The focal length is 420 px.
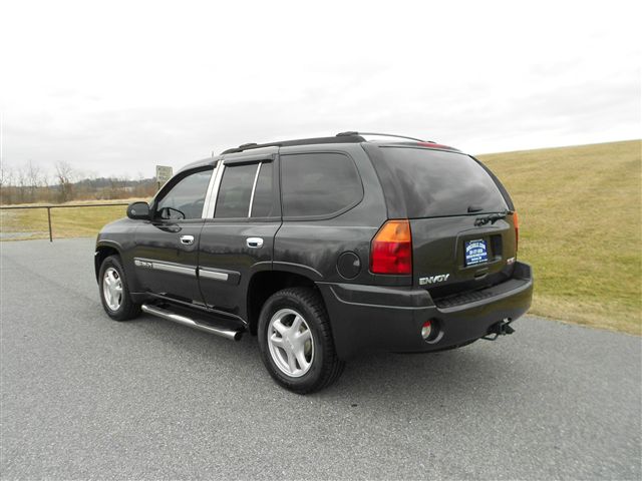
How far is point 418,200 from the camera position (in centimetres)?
270

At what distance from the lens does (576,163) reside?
27.5m

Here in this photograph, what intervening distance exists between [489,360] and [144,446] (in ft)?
9.18

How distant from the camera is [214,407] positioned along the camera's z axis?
2.89 meters

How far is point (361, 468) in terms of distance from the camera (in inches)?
88.7

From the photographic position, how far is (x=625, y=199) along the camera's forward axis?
15.4 m

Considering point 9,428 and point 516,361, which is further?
point 516,361

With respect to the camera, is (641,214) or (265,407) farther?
(641,214)

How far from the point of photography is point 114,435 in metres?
2.55

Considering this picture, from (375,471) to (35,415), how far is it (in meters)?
2.28

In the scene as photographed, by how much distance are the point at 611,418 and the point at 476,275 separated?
127 centimetres

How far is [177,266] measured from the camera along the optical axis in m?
3.91

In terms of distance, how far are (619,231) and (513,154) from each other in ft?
108

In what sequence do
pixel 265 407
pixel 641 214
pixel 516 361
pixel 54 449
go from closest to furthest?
1. pixel 54 449
2. pixel 265 407
3. pixel 516 361
4. pixel 641 214

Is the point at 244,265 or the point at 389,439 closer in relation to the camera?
the point at 389,439

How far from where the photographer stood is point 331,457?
7.71 feet

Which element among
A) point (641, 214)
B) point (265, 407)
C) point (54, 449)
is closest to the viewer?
point (54, 449)

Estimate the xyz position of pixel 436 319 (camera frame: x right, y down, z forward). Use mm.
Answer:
(722, 491, 2588)

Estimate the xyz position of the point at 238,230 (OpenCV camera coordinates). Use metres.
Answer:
(-0.67, -0.08, 3.37)

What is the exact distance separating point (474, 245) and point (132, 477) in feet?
8.22

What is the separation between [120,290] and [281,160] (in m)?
2.78

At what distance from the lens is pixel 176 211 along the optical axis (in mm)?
4168

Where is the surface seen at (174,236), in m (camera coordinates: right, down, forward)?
(-1.40, -0.03, 3.94)
